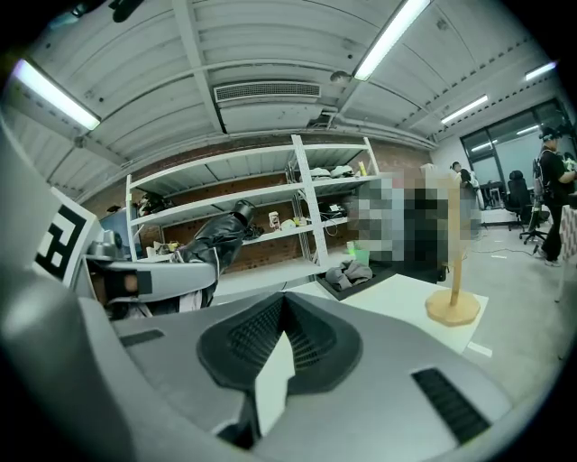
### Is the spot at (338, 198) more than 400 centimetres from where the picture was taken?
no

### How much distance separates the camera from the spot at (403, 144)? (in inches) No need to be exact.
99 inches

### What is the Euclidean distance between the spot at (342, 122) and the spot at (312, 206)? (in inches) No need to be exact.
66 inches

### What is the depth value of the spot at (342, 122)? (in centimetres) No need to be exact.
177 centimetres

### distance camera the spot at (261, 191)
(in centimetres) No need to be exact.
120 centimetres

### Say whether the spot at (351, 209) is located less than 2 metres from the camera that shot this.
yes

